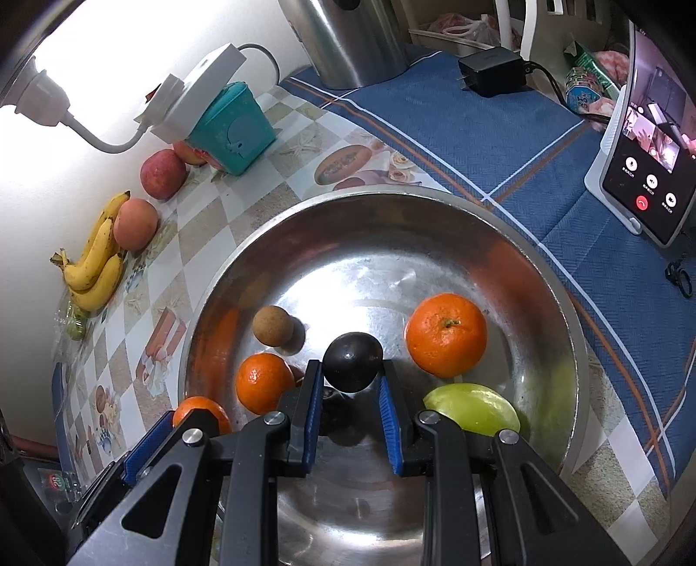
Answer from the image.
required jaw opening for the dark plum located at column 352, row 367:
1.1 inches
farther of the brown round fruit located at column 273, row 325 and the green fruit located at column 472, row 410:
the brown round fruit
